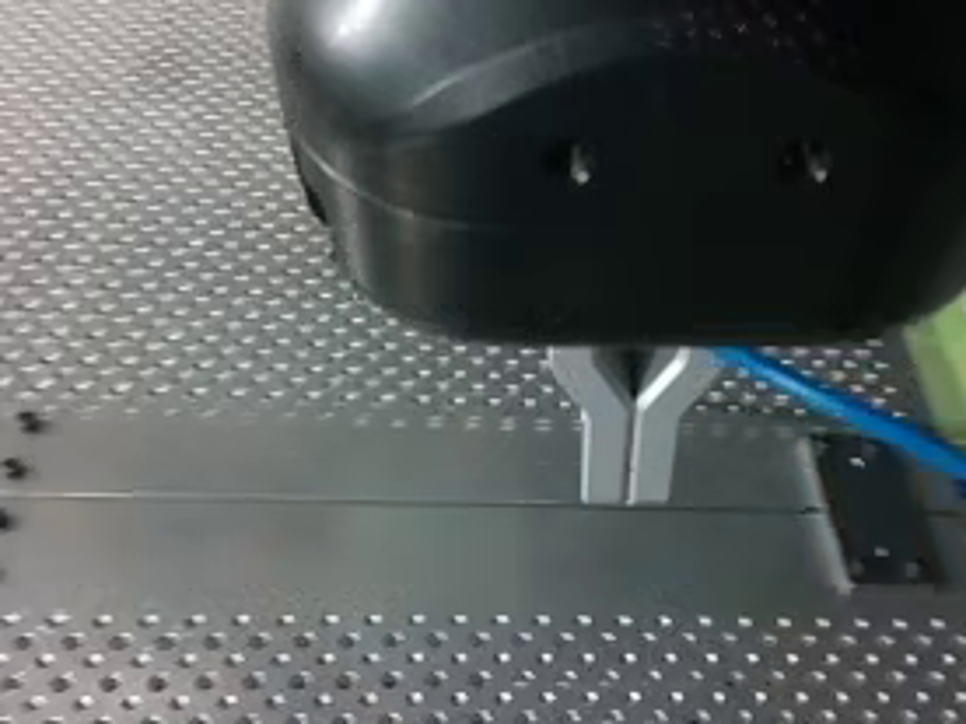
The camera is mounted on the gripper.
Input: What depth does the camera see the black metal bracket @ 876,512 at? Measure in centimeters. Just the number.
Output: 57.2
